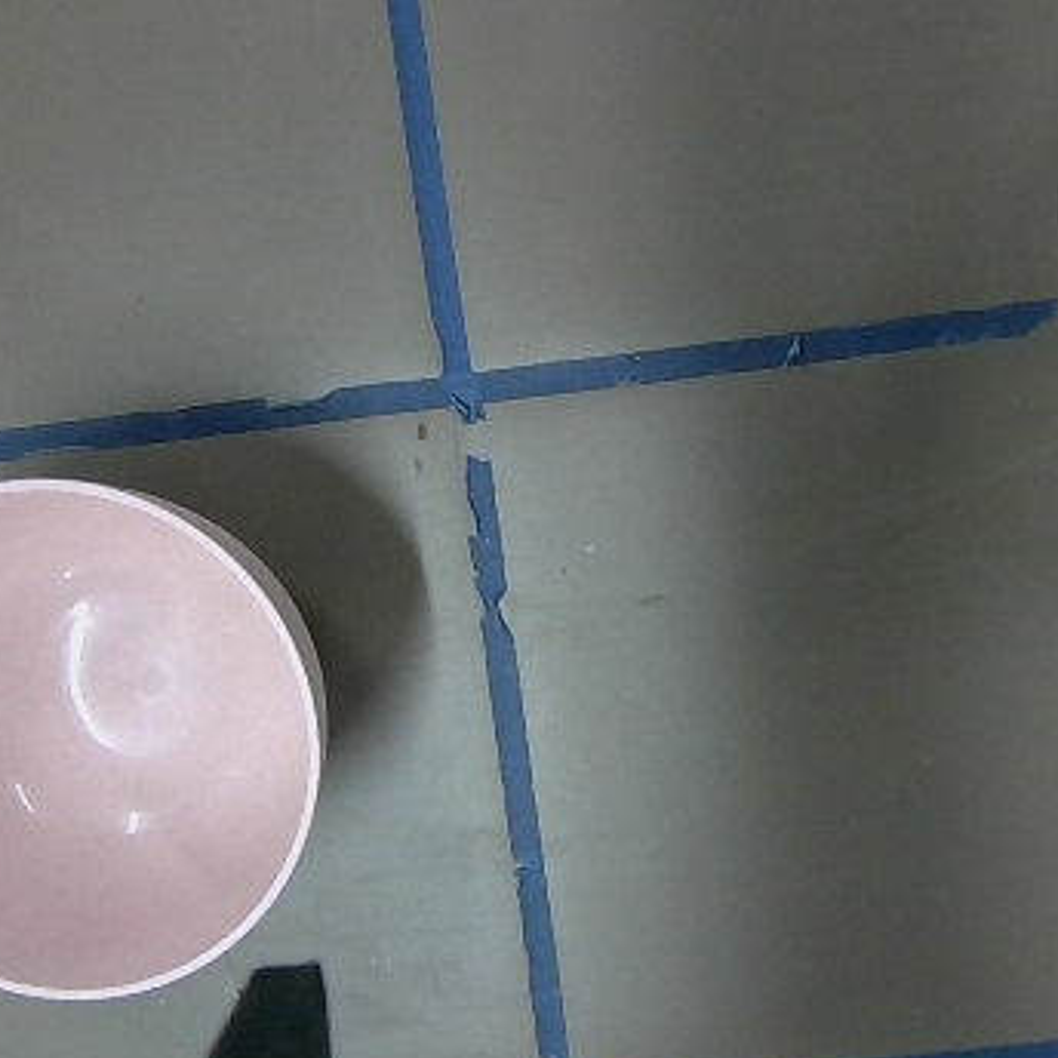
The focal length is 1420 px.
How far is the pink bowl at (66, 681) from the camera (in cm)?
41.7
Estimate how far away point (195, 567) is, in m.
0.44
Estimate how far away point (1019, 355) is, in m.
0.43
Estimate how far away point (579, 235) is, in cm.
43.6
